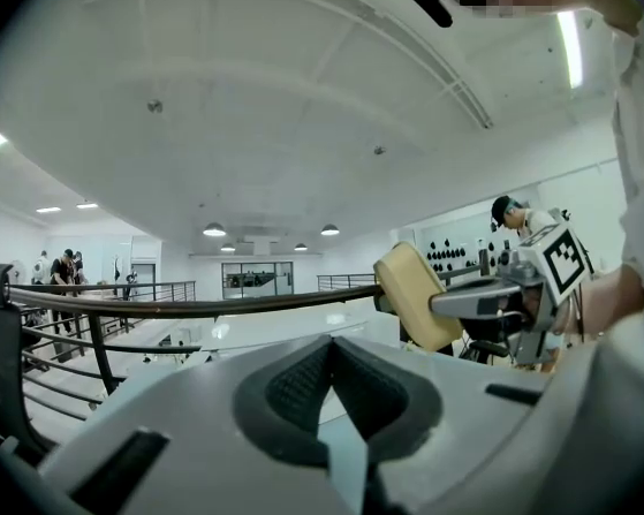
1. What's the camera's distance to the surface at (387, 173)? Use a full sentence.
Seen from the camera, the surface at (387, 173) lies at a depth of 4.00 m.
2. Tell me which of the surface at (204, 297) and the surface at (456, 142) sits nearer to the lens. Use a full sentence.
Of the two, the surface at (204, 297) and the surface at (456, 142), the one nearest the camera is the surface at (456, 142).
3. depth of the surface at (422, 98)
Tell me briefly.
The surface at (422, 98) sits 1.83 m from the camera.
